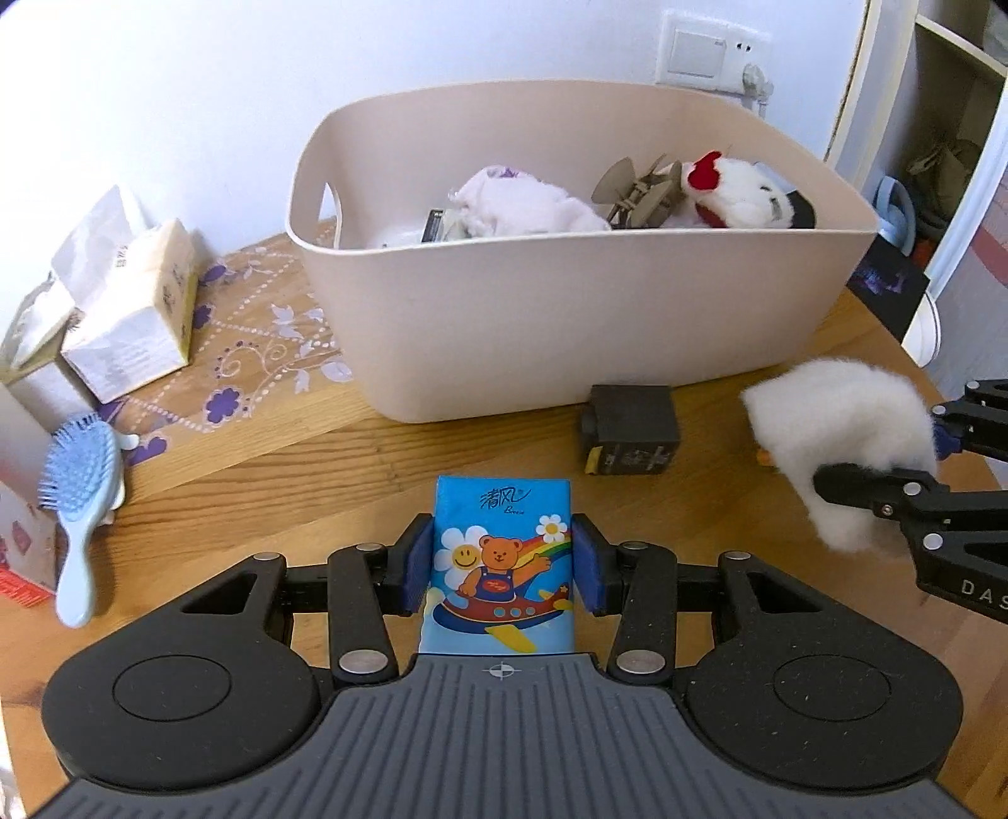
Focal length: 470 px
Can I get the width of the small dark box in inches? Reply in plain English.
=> To grasp the small dark box, the gripper must open about 1.8 inches.
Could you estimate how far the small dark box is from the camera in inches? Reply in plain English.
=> In camera coordinates, the small dark box has a depth of 8.0 inches.
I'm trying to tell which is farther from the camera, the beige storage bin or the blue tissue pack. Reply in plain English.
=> Seen from the camera, of the beige storage bin and the blue tissue pack the further one is the beige storage bin.
